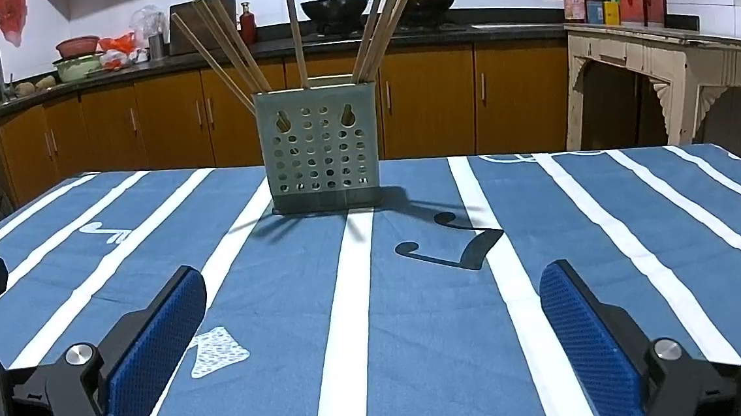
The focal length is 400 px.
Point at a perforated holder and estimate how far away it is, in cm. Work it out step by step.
Pixel: (318, 135)
Edge pixels: (261, 149), (377, 139)
Size in the image = √((377 − 261)² + (149 − 139)²) = 116 px
Real size ≈ 13.0 cm
Depth = focal length × real size ÷ size in the image = 400 × 13.0 ÷ 116 = 44.8 cm
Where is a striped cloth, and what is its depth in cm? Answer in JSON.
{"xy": [376, 400], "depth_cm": 21.2}
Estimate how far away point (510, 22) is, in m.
2.052
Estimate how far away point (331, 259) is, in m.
0.370
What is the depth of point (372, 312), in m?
0.293
